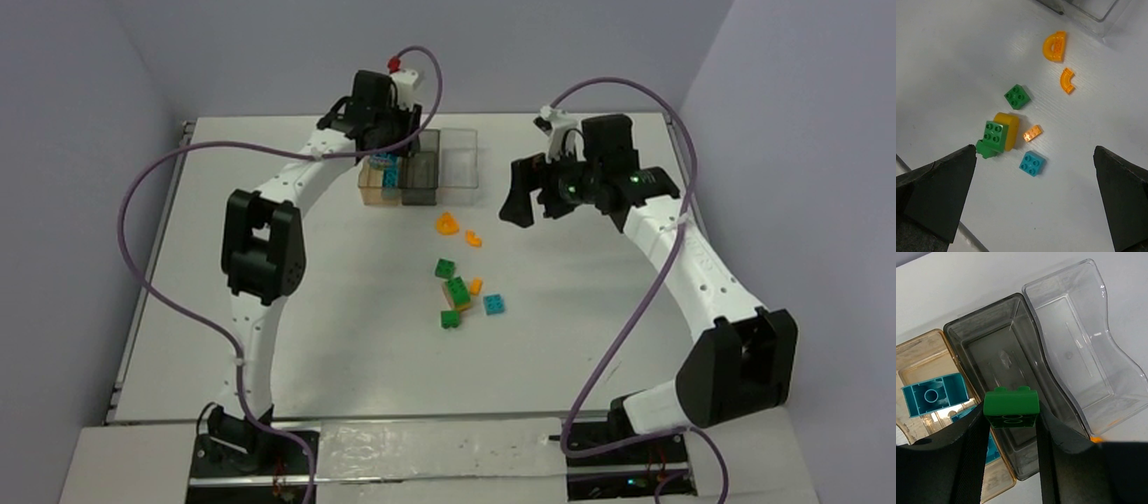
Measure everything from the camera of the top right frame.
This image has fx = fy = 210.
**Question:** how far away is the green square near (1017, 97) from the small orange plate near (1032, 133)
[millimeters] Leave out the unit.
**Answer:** 68

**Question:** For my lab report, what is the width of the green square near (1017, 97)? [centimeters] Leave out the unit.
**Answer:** 3.5

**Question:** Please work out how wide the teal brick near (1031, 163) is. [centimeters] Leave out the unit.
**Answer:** 3.8

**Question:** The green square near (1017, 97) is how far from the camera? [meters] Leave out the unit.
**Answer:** 0.349

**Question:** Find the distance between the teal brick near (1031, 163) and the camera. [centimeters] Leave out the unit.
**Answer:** 34.6

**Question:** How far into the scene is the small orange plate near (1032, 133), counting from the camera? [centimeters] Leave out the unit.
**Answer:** 35.4

